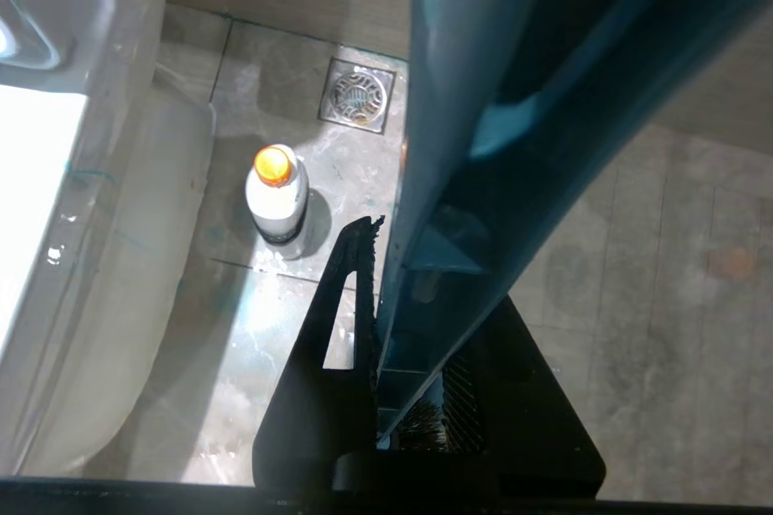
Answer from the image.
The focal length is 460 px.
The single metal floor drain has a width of 10.4 centimeters.
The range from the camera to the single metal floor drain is 72.8 centimeters.
